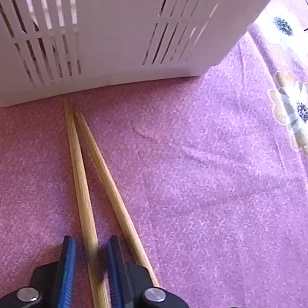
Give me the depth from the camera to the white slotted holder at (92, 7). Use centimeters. 8 centimeters from the camera.
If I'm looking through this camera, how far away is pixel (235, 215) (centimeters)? Around 14 centimeters.
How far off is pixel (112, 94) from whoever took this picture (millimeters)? It's 145 millimeters away.
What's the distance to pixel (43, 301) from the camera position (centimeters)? 7 centimeters.
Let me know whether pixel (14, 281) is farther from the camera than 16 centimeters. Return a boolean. False
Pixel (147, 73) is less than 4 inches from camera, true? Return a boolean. False
